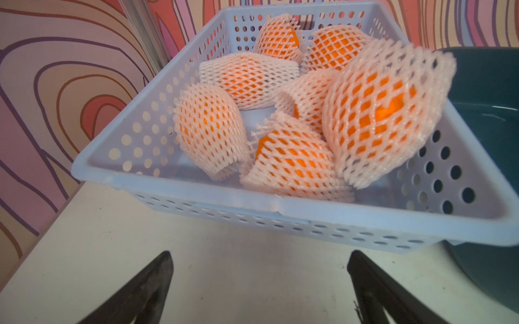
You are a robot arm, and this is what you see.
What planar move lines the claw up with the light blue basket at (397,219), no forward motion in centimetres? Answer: 6.3 right, 2.7 up
